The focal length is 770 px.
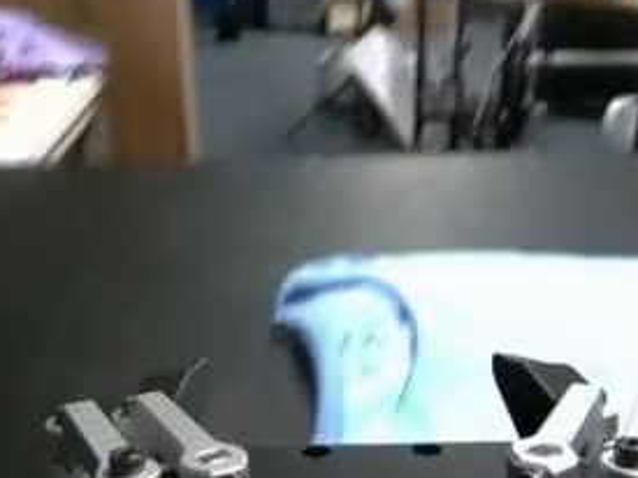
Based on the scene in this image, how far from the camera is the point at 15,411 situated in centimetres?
39.6

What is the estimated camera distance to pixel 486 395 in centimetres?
35.7

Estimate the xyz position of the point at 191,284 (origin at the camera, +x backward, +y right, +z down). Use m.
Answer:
(-0.531, -0.088, 0.031)

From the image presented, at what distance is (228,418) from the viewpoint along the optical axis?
384mm

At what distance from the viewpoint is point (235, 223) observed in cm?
63.5

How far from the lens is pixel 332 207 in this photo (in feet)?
2.19

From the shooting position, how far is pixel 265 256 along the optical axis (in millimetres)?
578

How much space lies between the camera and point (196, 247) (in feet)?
1.95

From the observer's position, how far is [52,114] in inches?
38.73

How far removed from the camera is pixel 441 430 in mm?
337
